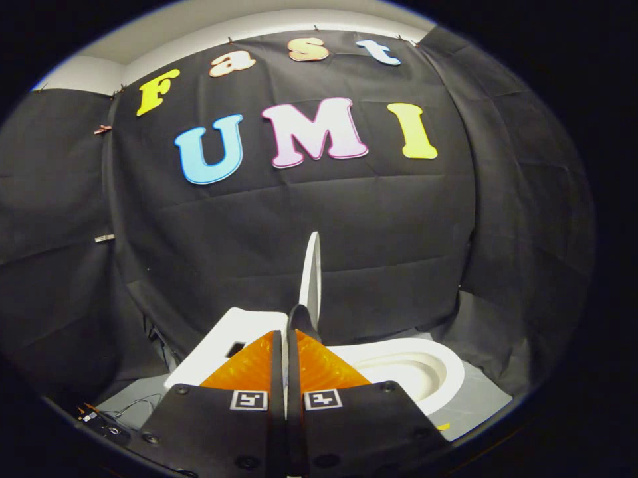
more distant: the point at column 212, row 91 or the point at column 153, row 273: the point at column 153, row 273
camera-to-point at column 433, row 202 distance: 30.6 inches
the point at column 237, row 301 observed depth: 32.7 inches
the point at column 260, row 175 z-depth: 28.5 inches
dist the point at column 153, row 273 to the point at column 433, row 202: 50.2 inches
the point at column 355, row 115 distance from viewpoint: 28.0 inches
